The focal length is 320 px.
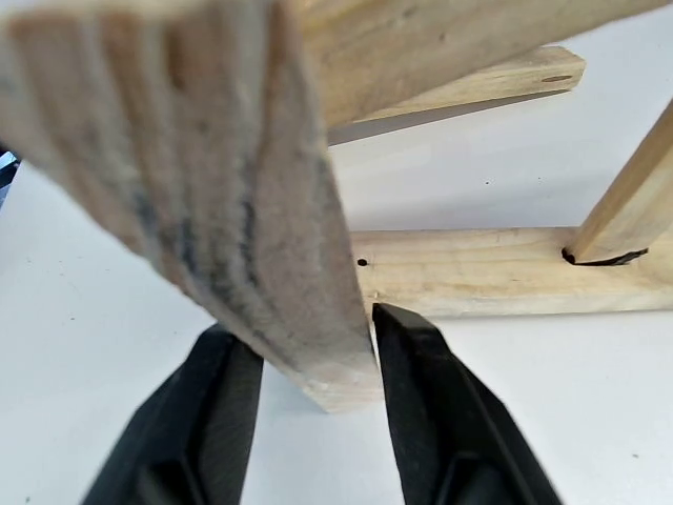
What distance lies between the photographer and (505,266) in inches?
5.73

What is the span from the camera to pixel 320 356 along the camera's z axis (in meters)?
0.084

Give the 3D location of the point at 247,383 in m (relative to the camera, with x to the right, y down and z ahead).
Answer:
(-0.019, 0.024, 0.072)

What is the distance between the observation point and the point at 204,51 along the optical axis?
0.127 feet

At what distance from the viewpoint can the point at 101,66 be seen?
0.038 metres

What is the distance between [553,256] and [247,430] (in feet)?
0.485

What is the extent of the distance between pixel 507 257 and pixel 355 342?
0.334 ft

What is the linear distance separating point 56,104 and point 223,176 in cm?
2.1

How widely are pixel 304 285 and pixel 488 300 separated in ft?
0.354

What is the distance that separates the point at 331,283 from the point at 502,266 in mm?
112

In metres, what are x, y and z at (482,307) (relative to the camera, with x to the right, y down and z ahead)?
(0.068, 0.014, 0.145)

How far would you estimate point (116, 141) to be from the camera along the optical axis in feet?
0.141

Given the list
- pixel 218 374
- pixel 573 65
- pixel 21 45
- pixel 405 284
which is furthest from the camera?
pixel 573 65

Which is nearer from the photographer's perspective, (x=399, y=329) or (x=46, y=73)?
(x=46, y=73)

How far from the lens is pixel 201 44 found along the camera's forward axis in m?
0.038

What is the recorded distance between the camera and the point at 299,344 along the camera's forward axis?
0.253ft

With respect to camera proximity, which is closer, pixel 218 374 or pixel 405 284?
pixel 218 374

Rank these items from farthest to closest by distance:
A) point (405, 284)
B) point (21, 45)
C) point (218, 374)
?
point (405, 284) → point (218, 374) → point (21, 45)

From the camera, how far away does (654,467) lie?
0.395ft

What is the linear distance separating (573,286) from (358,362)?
10.8cm

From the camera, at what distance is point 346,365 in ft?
0.310

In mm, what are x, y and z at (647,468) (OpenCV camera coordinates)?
(123, 74, 121)

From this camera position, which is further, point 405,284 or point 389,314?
point 405,284
